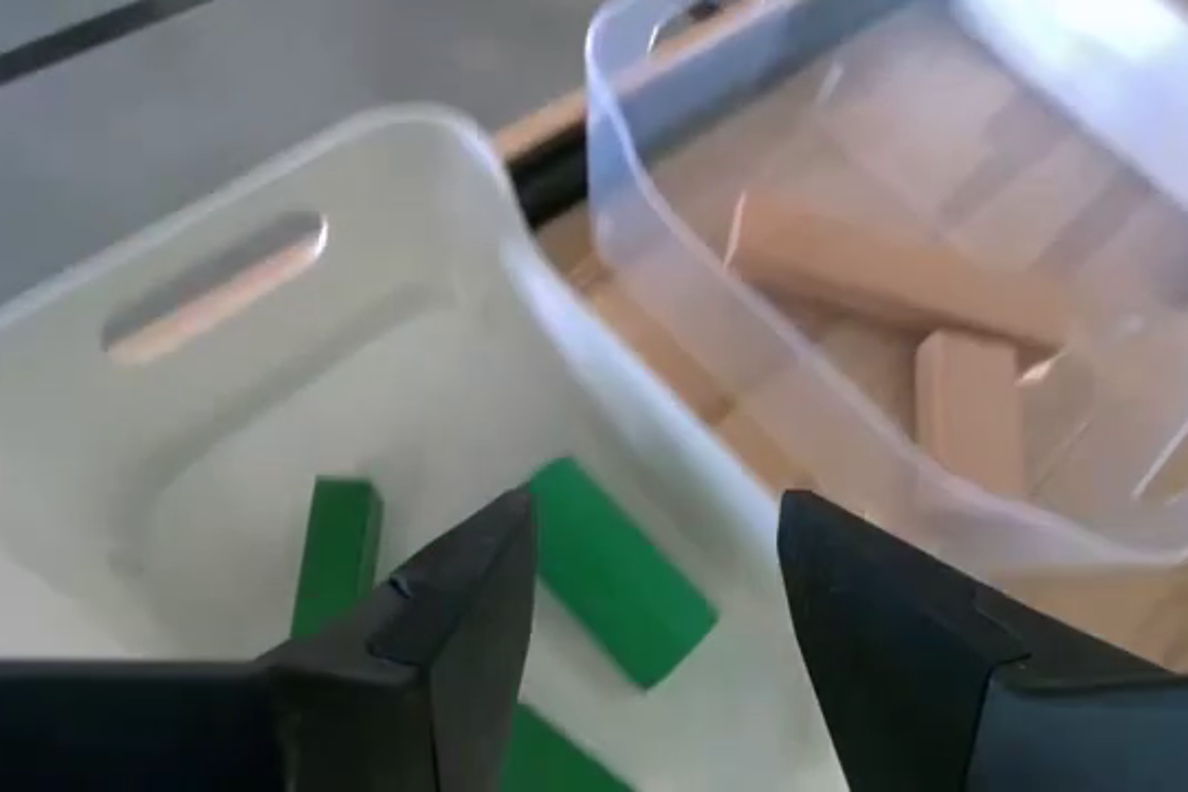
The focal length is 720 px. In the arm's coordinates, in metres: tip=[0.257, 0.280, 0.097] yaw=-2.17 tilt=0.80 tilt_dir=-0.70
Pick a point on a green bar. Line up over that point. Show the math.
Green bar: pixel (612, 579)
Where the gripper would land: (611, 619)
Gap right in the image ≈ -0.001 m
Gap up in the image ≈ 0.010 m
Image right, in the arm's axes = (cos(yaw), sin(yaw)) = (cos(-2.17), sin(-2.17)) = (-0.564, -0.826)
Image up, in the arm's axes = (-sin(yaw), cos(yaw)) = (0.826, -0.564)
Move = gap right × image right + gap up × image up = -0.001 × (-0.564, -0.826) + 0.010 × (0.826, -0.564) = (0.009, -0.005) m
Target = tip + move = (0.257, 0.280) + (0.009, -0.005) = (0.266, 0.275) m
Length of the move = √(0.009² + (-0.005)²) = 0.010 m
Lined up before moving (within 0.02 m)? 0.010 < 0.02, so yes
